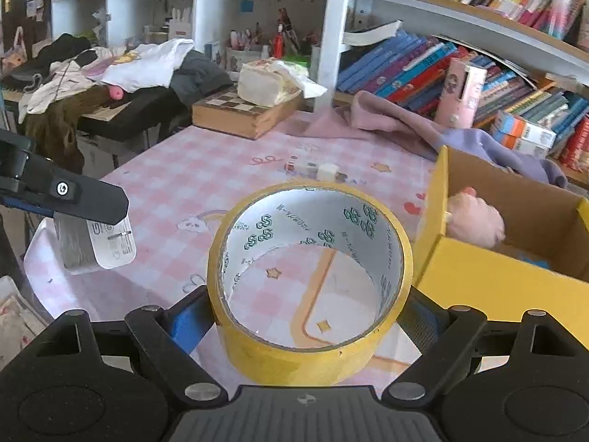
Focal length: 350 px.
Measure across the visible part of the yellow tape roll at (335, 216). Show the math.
Physical size ≈ 6.9 cm
Edges: (207, 283), (410, 283)
Size in pixels = 410 − 207 = 203 px
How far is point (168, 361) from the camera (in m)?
0.06
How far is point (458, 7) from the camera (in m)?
0.59
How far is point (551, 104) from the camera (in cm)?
64.6
